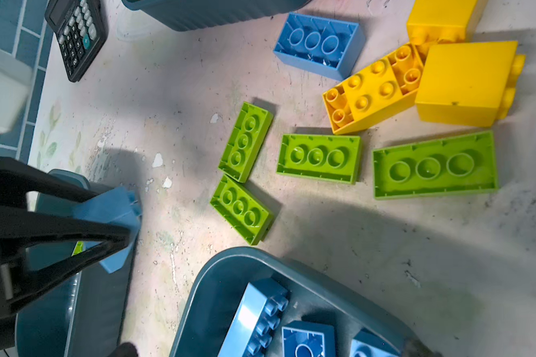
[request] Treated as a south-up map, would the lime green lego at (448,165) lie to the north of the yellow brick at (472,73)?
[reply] yes
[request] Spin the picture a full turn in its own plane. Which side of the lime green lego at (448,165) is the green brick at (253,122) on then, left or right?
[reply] left
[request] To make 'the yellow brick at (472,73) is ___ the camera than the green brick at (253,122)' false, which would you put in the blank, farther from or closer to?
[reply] farther from
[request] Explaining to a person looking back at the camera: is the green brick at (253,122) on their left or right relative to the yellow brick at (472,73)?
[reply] right
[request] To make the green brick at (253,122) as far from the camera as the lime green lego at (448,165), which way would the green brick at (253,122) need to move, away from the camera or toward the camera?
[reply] toward the camera
